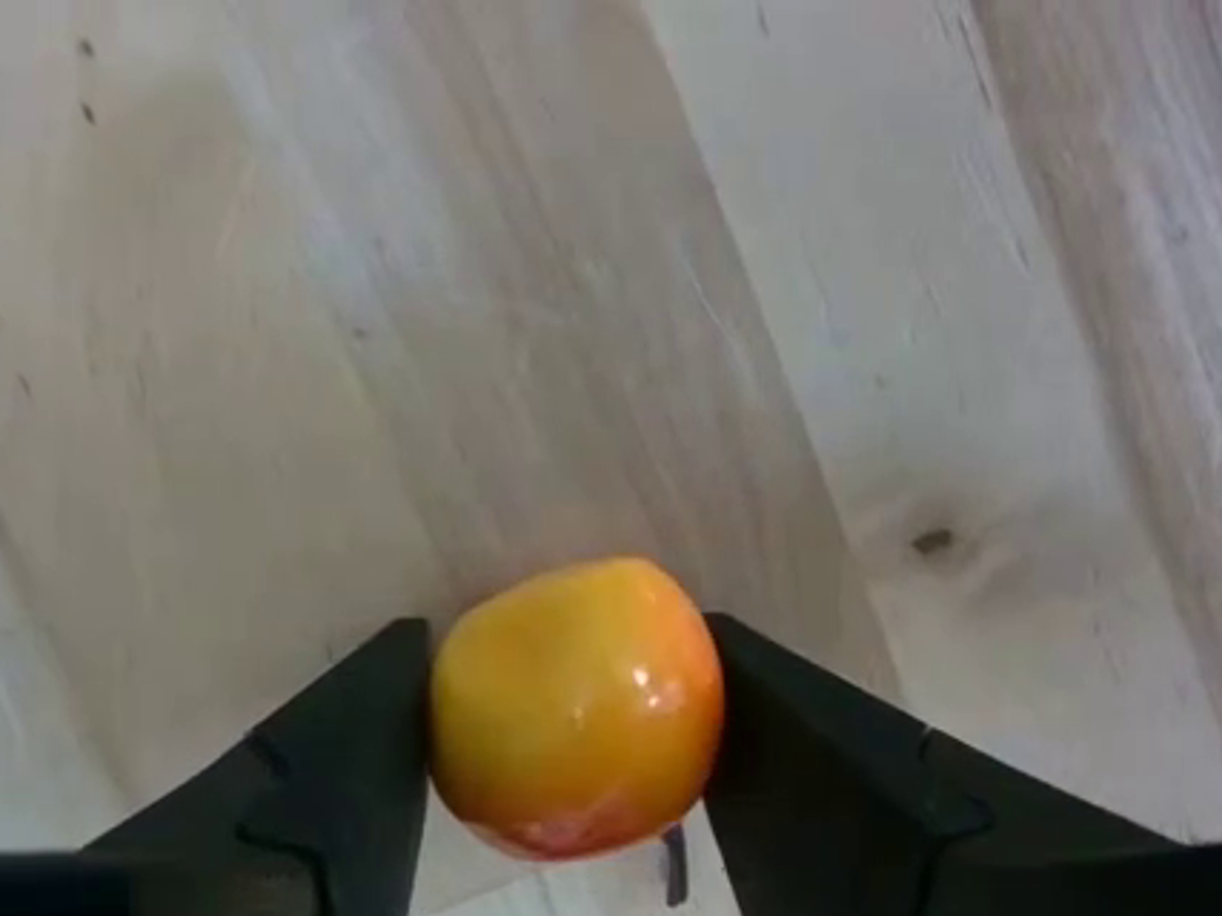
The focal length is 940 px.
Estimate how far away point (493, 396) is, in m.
0.10
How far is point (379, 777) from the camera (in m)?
0.07
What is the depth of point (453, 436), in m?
0.10
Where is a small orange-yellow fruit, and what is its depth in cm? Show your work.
Location: (576, 705)
Edge pixels: (559, 569), (593, 856)
Size in pixels = √((593 - 559)² + (856 - 569)²) = 289 px
True size ≈ 2.7 cm
Depth = focal length × true size / size in pixels = 940 × 2.7 / 289 = 8.8 cm
